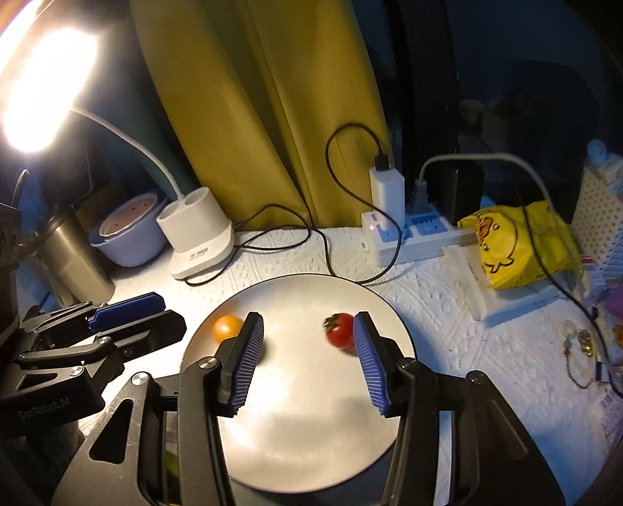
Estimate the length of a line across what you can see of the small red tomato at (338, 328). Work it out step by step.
Actual size ≈ 2.5 cm
Endpoints: (338, 313), (339, 348)
Size in the image = sqrt((339 - 338)^2 + (348 - 313)^2) = 35 px
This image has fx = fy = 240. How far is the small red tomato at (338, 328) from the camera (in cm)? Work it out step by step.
Depth = focal length * actual size / size in the image = 240 * 2.5 / 35 = 17.1 cm
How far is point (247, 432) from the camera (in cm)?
13.1
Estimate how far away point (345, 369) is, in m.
0.158
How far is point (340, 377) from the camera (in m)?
0.154
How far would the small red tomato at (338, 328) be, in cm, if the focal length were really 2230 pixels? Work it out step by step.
Depth = focal length * actual size / size in the image = 2230 * 2.5 / 35 = 159.3 cm
